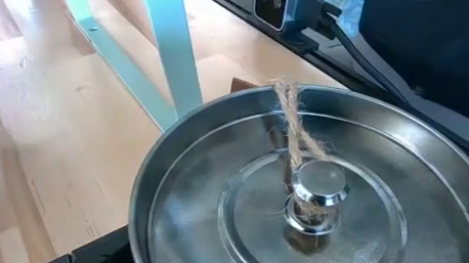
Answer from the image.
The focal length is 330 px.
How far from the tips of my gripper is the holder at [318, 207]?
3.1 centimeters
